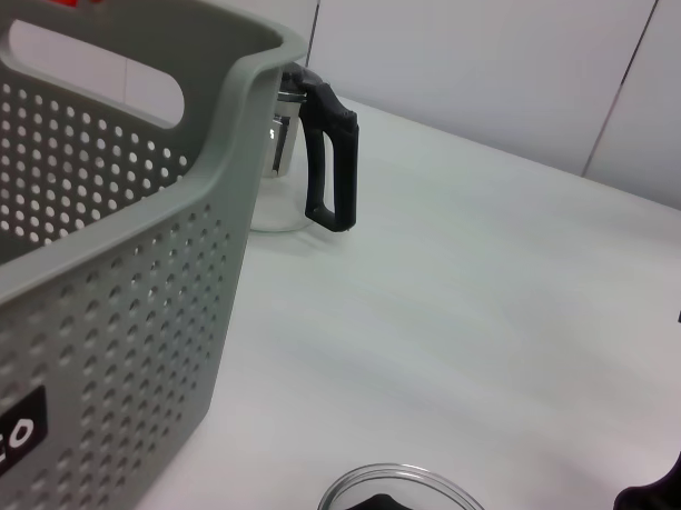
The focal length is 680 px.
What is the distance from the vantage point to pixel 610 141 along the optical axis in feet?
2.683

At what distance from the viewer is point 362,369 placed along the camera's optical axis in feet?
1.338

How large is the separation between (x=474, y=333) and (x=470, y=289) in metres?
0.061

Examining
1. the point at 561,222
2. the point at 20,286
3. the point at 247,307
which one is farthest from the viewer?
the point at 561,222

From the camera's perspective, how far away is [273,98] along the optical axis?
257 mm

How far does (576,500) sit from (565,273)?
0.264 metres

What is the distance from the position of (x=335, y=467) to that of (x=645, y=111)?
638 millimetres

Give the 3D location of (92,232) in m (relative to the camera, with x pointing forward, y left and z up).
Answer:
(0.181, 0.066, 0.006)

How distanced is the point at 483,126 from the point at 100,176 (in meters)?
0.601

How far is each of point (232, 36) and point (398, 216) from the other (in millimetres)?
336

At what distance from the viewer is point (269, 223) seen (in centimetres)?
53.2

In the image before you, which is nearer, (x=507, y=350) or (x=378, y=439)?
(x=378, y=439)

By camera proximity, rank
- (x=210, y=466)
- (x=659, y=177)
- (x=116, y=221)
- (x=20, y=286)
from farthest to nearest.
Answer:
(x=659, y=177), (x=210, y=466), (x=116, y=221), (x=20, y=286)

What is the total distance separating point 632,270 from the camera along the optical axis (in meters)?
0.622

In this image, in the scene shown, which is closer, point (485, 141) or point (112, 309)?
point (112, 309)

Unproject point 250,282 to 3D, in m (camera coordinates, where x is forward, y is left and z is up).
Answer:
(0.463, 0.061, -0.019)

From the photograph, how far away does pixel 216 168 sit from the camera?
0.225 meters

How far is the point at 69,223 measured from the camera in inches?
14.78

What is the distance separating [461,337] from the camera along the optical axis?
18.26 inches

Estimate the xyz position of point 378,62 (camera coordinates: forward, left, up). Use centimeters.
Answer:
(86.7, -4.9, 24.5)

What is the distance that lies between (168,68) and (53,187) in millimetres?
105

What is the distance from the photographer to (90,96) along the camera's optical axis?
0.343m

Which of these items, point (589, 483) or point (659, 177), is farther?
point (659, 177)
